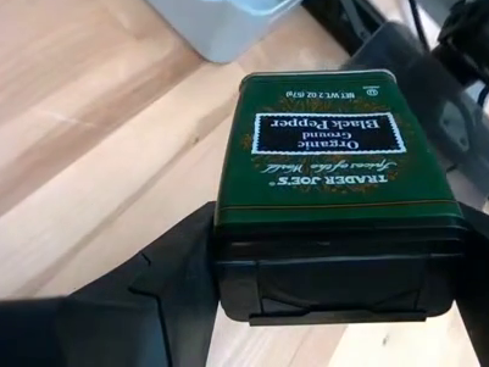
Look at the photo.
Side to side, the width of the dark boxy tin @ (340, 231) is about 2.1 inches.
